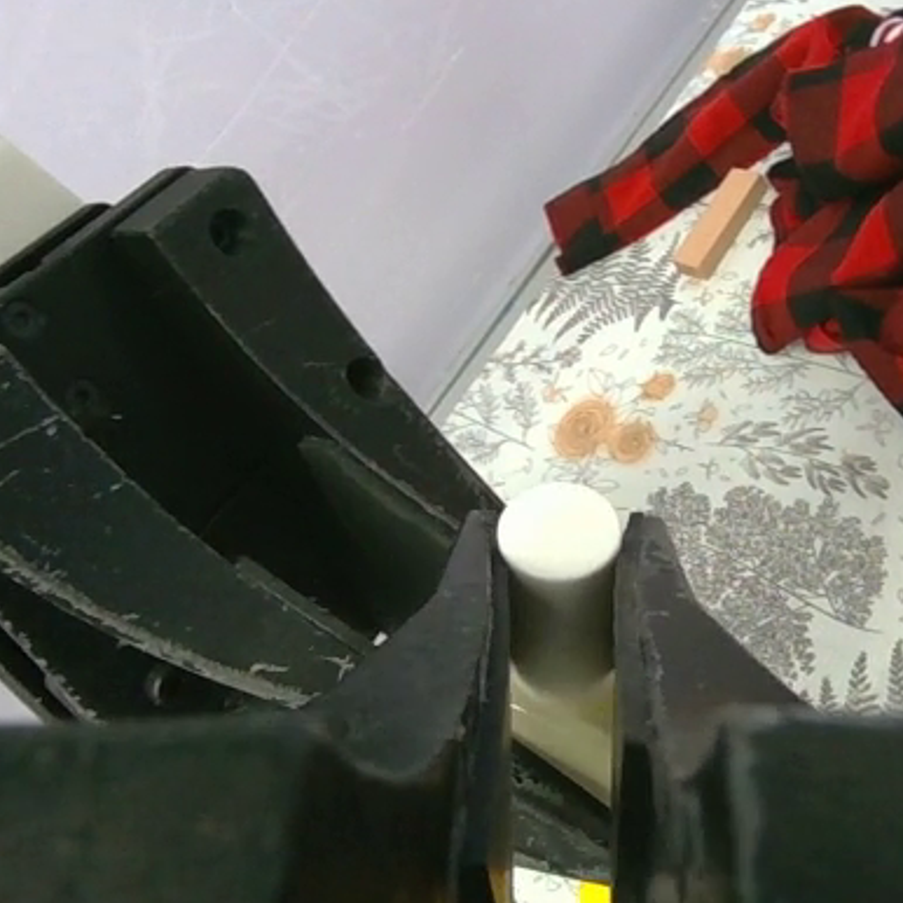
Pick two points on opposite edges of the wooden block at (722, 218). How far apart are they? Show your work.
Real size ≈ 7.9 cm
Edge pixels: (686, 272), (754, 172)
Apparent size = sqrt((754 - 686)^2 + (272 - 172)^2) = 121 px
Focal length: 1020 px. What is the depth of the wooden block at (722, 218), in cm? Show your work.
Distance = focal length * real size / apparent size = 1020 * 7.9 / 121 = 66.6 cm
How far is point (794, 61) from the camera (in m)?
0.64
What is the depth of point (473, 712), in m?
0.09
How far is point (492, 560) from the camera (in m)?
0.12
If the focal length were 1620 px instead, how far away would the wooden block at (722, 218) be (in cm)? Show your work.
Distance = focal length * real size / apparent size = 1620 * 7.9 / 121 = 105.8 cm
